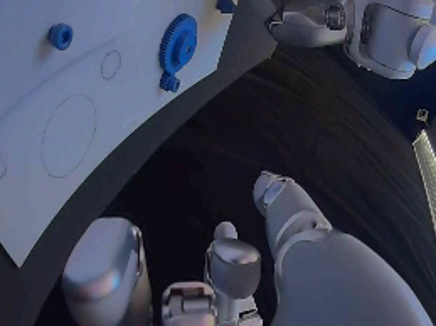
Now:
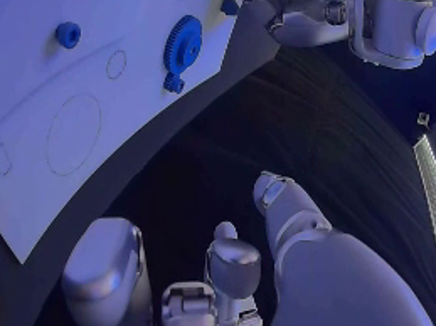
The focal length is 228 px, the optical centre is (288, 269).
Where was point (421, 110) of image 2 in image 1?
[420, 106]
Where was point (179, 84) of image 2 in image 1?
[175, 83]
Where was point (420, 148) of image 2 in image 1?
[419, 145]
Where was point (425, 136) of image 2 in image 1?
[424, 133]
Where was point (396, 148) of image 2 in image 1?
[395, 145]
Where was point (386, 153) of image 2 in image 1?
[385, 150]
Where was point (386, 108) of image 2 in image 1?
[385, 105]
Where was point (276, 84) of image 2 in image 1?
[275, 82]
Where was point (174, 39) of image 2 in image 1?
[169, 38]
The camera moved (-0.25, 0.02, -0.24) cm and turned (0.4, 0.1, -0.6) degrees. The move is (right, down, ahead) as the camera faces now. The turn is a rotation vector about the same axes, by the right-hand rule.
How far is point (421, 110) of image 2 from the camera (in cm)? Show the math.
Match in image 1: (420, 106)
Lens distortion: too large to triangulate
Estimated depth ≈ 229.0 cm
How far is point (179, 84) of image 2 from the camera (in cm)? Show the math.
Match in image 1: (175, 83)
Lens distortion: too large to triangulate
Estimated depth ≈ 23.0 cm
